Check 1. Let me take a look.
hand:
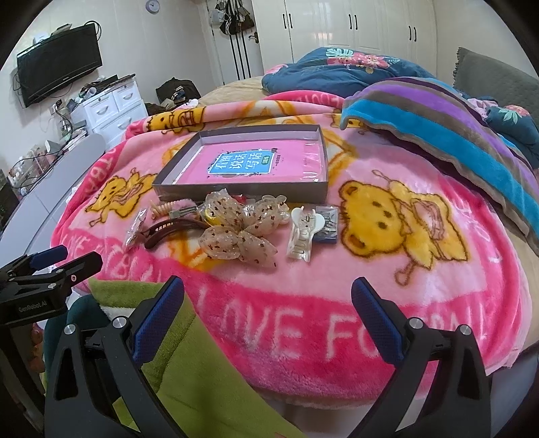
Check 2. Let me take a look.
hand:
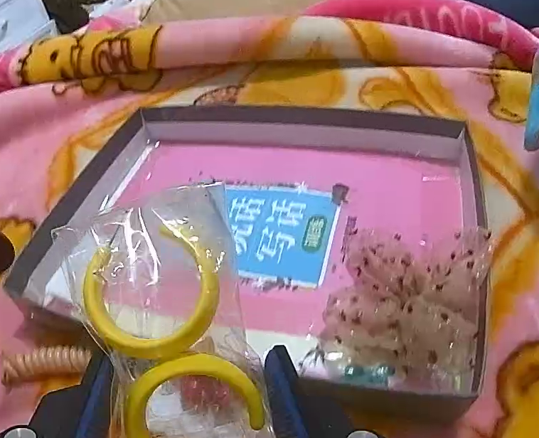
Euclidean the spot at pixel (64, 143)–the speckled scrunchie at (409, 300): 40.4 cm
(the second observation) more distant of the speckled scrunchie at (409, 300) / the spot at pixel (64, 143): the spot at pixel (64, 143)
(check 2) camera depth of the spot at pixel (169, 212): 12.5 cm
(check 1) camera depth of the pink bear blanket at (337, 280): 21.1 cm
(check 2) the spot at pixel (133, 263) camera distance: 11.9 cm
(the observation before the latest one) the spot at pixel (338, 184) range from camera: 33.2 cm
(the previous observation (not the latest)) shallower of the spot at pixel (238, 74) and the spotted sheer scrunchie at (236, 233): the spotted sheer scrunchie at (236, 233)
